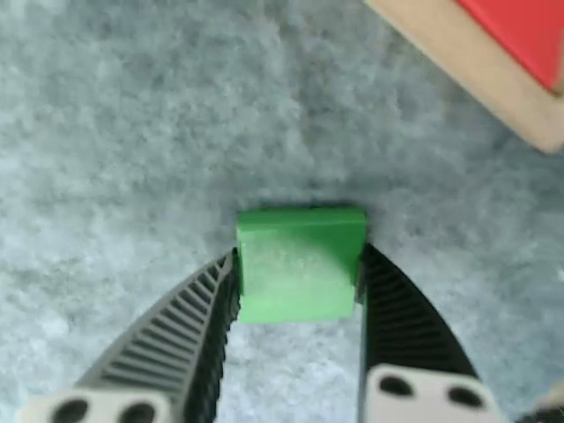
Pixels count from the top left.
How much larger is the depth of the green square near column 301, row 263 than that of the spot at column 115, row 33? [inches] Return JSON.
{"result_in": 0.9}
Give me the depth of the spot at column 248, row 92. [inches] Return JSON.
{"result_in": 4.0}
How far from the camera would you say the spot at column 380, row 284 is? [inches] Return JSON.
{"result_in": 4.2}
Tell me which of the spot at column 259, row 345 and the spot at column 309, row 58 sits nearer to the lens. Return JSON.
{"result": "spot at column 309, row 58"}
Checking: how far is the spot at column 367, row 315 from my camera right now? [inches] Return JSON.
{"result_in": 3.8}
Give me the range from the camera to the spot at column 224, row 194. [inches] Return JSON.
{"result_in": 4.5}
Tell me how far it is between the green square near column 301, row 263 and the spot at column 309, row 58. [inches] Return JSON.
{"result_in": 2.2}
